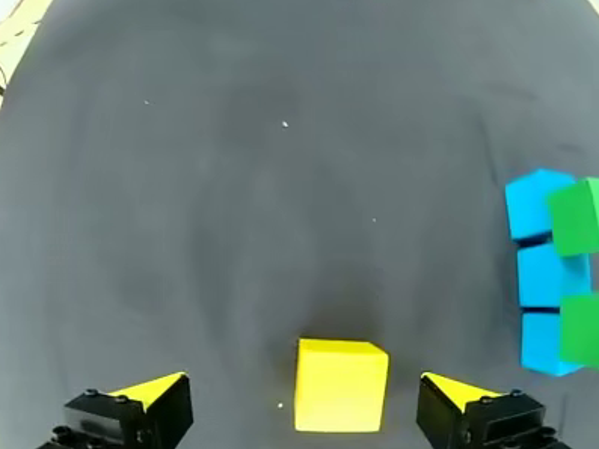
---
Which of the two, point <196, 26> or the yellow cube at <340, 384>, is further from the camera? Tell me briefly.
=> Point <196, 26> lies farther out.
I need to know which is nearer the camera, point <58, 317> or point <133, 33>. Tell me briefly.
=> Point <58, 317> is nearer.
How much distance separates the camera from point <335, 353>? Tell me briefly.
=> 9.8 cm, roughly.
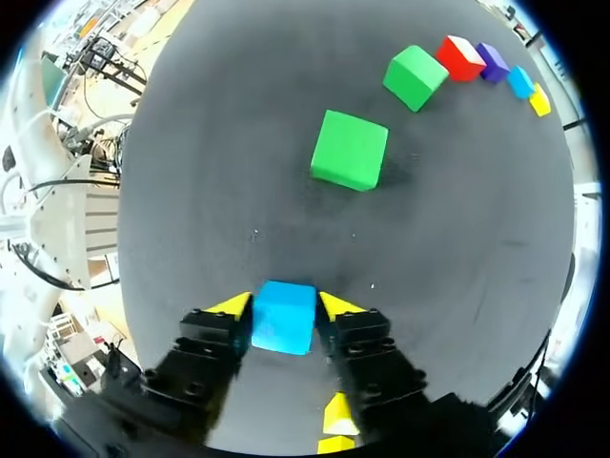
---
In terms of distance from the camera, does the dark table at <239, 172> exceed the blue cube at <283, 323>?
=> Yes.
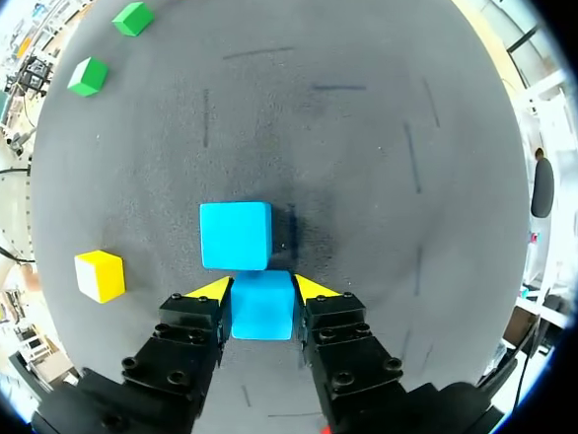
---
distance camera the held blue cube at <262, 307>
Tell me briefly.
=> I'd estimate 8.8 cm.
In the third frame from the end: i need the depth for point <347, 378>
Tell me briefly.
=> The depth is 9.5 cm.
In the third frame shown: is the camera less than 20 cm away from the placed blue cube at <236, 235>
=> Yes.
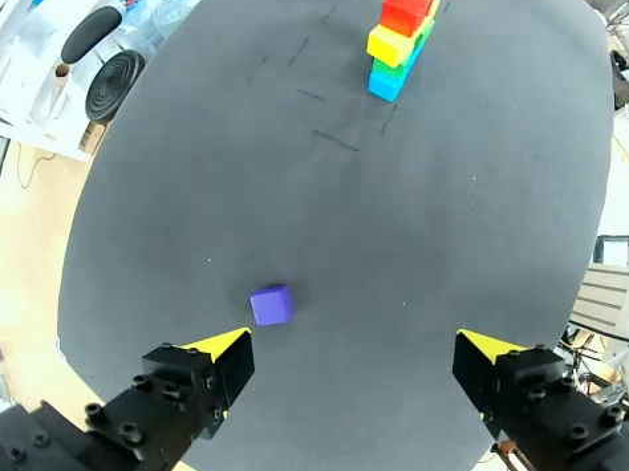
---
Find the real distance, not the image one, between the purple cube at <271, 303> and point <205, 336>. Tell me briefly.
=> Looks like 10.4 cm.
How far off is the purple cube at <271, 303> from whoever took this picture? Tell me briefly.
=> I'd estimate 24.4 cm.
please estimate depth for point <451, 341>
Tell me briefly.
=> It's 25.6 cm away.
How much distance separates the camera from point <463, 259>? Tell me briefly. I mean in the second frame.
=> Around 9.6 cm.
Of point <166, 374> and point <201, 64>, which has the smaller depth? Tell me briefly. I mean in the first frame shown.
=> The closer one is point <166, 374>.
